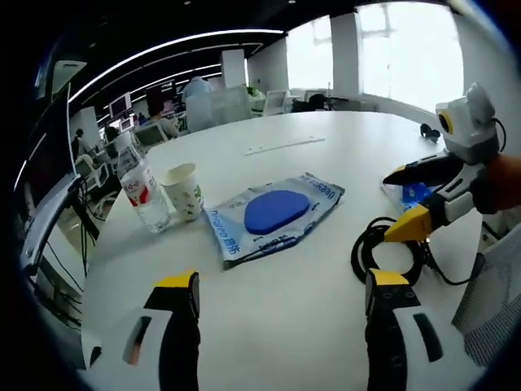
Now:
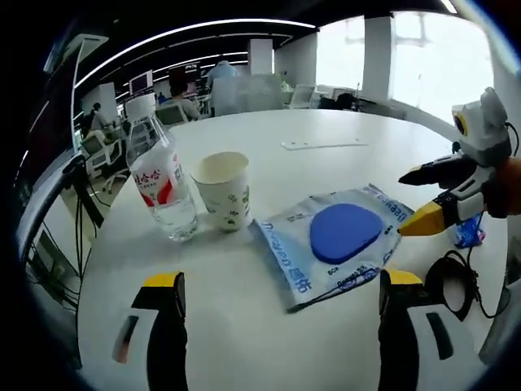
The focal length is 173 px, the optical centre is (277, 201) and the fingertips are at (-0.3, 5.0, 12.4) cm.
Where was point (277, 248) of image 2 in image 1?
[217, 226]
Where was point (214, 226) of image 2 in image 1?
[181, 219]
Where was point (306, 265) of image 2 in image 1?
[238, 236]
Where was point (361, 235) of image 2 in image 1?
[287, 212]
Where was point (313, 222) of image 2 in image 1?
[248, 206]
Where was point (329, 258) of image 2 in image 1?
[255, 230]
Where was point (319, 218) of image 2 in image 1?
[253, 203]
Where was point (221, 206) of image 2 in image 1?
[178, 201]
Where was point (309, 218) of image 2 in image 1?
[246, 204]
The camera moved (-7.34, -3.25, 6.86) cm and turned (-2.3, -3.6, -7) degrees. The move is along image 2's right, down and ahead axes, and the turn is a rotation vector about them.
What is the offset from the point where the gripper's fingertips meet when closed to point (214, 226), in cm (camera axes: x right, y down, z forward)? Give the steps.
In image 1: (181, 219)
Lens distortion: large, but it has little effect on this depth
With the camera's turn undone = (181, 219) rotated by (2.3, 3.6, 7) degrees = (194, 201)
Disparity in y = 201 − 226 = -25 px
Pixels from centre = 201 − 201 = 0 px
Depth = (focal length × move down − pixels from centre × move ahead) / disparity = (173 × (-3.25) − 0 × 6.86) / (-25) = (-562.25 − 0) / (-25) = -562.25 / (-25) = 22.5 cm
Right of the camera ≈ -8.6 cm
Down from the camera ≈ 3.5 cm
From the fingertips = (right, down, depth) − fingertips = (-8.6, 3.5, 22.5) − (-0.3, 5.0, 12.4) = (-8.3, -1.5, 10.1) cm
Would the fingertips close on that exact spot? no
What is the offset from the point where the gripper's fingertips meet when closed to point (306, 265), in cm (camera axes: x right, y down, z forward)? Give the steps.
In image 1: (238, 236)
Lens distortion: small
With the camera's turn undone = (238, 236) rotated by (2.3, 3.6, 7) degrees = (246, 224)
Disparity in x = 246 − 306 = -60 px
Pixels from centre = 246 − 277 = -31 px
Depth = (focal length × move right − pixels from centre × move ahead) / disparity = (173 × (-7.34) − (-31) × 6.86) / (-60) = (-1269.82 − (-212.66)) / (-60) = -1057.16 / (-60) = 17.6 cm
Right of the camera ≈ 3.2 cm
Down from the camera ≈ 7.0 cm
From the fingertips = (right, down, depth) − fingertips = (3.2, 7.0, 17.6) − (-0.3, 5.0, 12.4) = (3.5, 2.0, 5.2) cm
Would the fingertips close on that exact spot? no
